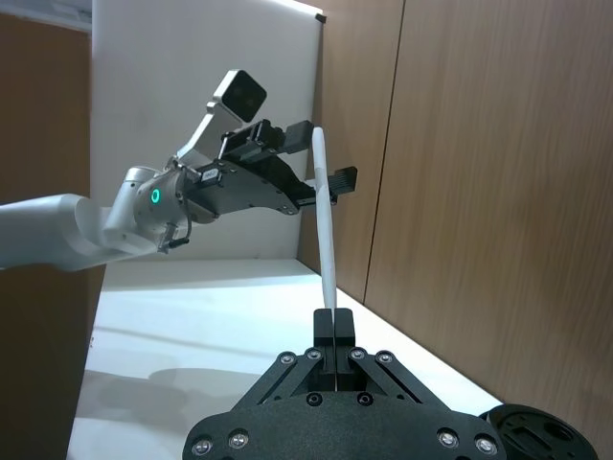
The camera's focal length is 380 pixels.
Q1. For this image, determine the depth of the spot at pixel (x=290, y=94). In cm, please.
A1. About 102.9 cm.

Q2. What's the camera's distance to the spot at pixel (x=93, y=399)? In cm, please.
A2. About 43.7 cm.

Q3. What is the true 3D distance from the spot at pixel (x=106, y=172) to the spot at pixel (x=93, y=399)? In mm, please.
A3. About 604 mm.

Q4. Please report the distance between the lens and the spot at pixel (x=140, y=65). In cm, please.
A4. About 86.5 cm.

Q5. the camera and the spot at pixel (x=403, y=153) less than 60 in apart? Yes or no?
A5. Yes.

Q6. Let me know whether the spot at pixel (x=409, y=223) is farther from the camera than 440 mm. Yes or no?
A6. Yes.

